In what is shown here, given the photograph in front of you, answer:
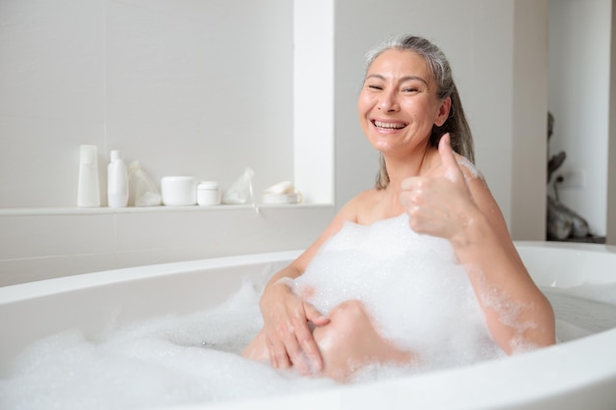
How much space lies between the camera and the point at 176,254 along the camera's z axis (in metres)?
1.80

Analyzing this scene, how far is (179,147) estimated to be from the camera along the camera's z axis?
203cm

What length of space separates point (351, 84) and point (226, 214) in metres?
0.77

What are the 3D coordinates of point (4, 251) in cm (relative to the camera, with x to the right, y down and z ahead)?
(-86, 13, 148)

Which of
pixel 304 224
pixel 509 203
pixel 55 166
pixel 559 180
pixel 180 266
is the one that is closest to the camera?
pixel 180 266

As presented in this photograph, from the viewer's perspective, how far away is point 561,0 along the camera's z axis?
3.75 m

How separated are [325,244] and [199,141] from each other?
3.05 feet

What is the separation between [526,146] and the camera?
3.07 metres

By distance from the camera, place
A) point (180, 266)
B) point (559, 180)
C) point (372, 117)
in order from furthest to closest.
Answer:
point (559, 180) > point (180, 266) > point (372, 117)

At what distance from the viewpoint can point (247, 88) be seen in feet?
7.30

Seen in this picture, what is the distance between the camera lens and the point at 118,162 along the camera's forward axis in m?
1.77

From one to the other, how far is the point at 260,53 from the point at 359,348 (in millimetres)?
1632

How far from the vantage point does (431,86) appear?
115 centimetres

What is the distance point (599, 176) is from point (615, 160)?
14 centimetres

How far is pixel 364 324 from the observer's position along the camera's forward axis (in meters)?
0.96

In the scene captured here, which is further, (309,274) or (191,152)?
(191,152)

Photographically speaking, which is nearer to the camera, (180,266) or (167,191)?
(180,266)

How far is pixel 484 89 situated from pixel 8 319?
2.37m

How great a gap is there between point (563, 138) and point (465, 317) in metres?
3.29

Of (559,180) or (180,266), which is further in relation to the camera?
(559,180)

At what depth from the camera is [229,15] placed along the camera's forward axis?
216 centimetres

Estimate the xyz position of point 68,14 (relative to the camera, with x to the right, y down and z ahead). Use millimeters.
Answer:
(-812, -647, 1770)

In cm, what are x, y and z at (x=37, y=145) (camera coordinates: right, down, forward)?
(-89, -20, 173)
